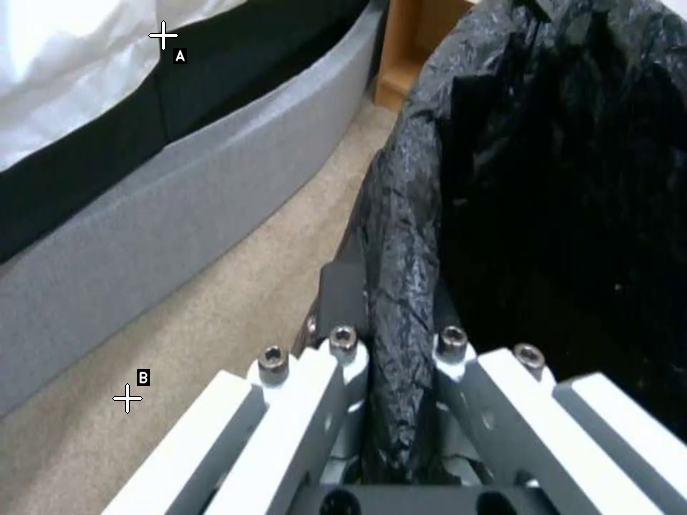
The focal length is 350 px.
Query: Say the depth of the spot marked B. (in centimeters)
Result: 49cm
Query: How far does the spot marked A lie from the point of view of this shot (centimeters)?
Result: 42cm
